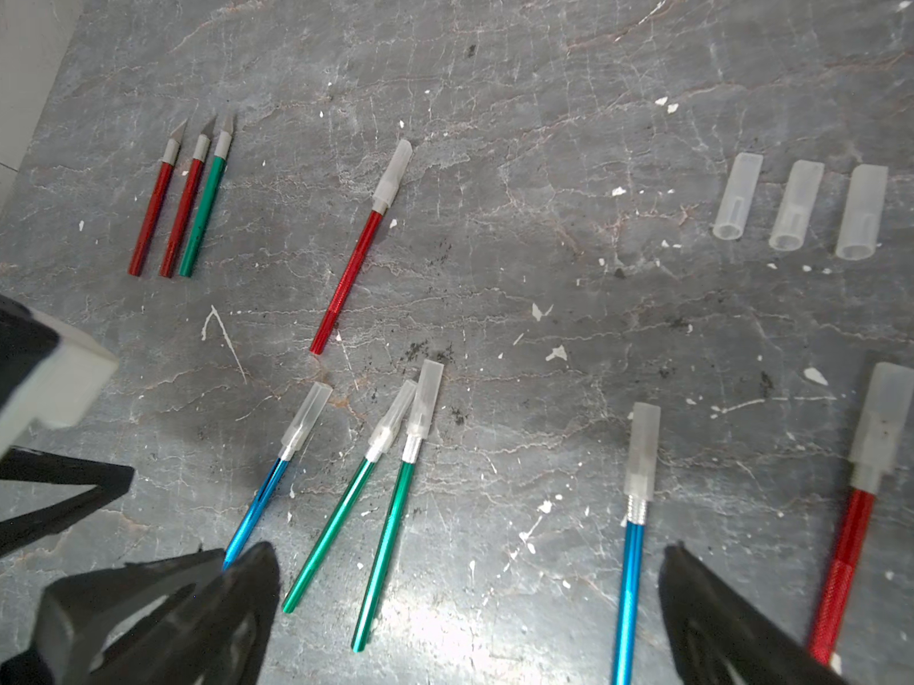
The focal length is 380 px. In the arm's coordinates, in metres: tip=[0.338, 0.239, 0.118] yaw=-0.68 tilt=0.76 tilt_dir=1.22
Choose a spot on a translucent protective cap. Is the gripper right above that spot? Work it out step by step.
Translucent protective cap: pixel (892, 386)
Spot straight below the gripper: (537, 504)
Gap right in the picture ≈ 0.146 m
Gap up in the picture ≈ 0.049 m
Picture right, in the arm's axes = (cos(yaw), sin(yaw)) = (cos(-0.68), sin(-0.68)) = (0.778, -0.629)
Picture up, in the arm's axes = (-sin(yaw), cos(yaw)) = (0.629, 0.778)
Move = gap right · picture right + gap up · picture up = 0.146 · (0.778, -0.629) + 0.049 · (0.629, 0.778) = (0.144, -0.054) m
New position = tip + move = (0.338, 0.239) + (0.144, -0.054) = (0.482, 0.185) m
Length of the move = √(0.144² + (-0.054)²) = 0.154 m
Lined up (within 0.02 m)? 0.154 ≥ 0.02, so no
